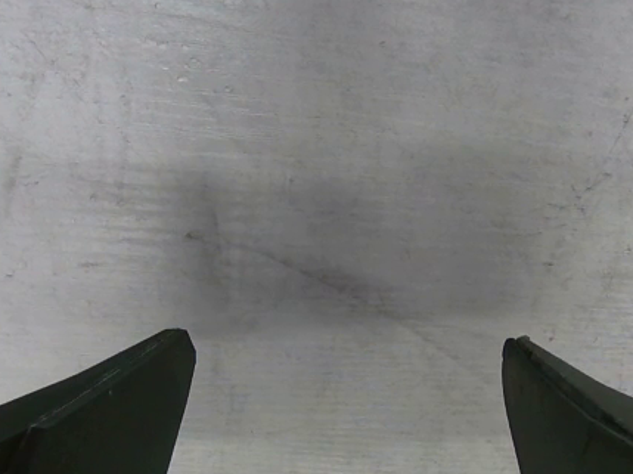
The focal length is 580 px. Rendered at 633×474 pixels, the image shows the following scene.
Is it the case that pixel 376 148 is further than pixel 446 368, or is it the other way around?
pixel 446 368

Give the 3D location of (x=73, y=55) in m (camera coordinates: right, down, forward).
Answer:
(-0.059, -0.044, 0.149)

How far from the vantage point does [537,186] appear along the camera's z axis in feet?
0.524

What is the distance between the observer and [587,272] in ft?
0.555

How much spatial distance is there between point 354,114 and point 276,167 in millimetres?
25

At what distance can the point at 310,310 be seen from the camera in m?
0.174

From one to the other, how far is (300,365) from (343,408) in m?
0.022

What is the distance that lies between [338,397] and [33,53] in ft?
0.419

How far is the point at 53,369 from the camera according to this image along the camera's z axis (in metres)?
0.182

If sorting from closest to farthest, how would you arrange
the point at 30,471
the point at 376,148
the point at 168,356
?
the point at 30,471 < the point at 168,356 < the point at 376,148

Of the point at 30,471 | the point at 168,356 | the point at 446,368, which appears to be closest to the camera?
the point at 30,471

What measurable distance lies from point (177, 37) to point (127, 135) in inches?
1.10

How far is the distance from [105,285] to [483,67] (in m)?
0.120

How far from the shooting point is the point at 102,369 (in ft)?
0.379

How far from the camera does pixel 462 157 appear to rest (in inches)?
6.18

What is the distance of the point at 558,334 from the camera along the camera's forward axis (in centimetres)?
17.7

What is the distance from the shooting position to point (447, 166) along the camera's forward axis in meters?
0.158

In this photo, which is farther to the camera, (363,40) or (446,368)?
(446,368)

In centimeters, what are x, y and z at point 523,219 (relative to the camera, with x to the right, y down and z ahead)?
(5.9, -0.5, 16.3)

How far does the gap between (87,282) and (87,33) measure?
0.221 feet

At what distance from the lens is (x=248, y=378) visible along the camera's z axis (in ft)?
0.601

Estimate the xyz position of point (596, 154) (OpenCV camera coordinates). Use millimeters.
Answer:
(78, -23, 156)
